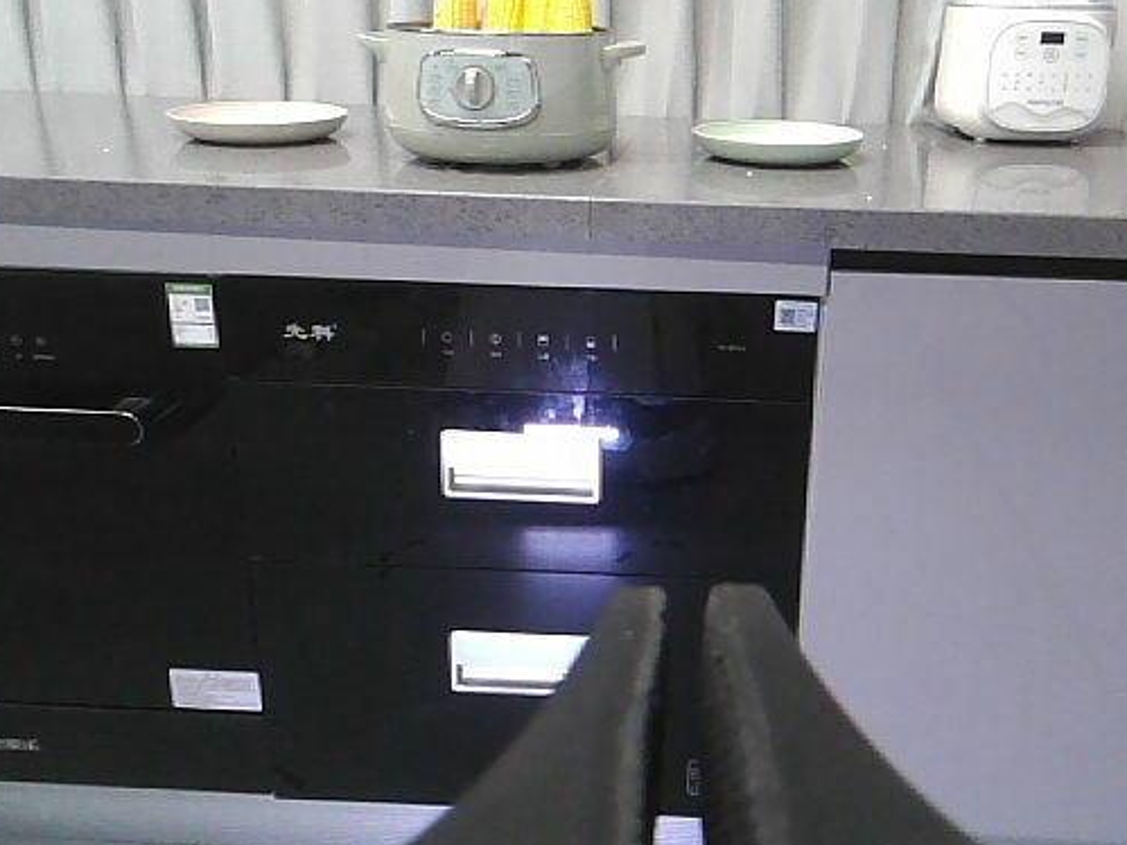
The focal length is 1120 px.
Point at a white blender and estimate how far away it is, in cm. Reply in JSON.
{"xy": [1024, 57], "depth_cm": 137.5}
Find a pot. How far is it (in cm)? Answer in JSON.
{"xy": [468, 96], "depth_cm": 109.1}
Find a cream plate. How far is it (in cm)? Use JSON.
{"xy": [739, 141], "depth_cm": 120.2}
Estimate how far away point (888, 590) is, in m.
1.178
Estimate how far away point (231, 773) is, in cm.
130.9
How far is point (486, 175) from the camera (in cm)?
112.7
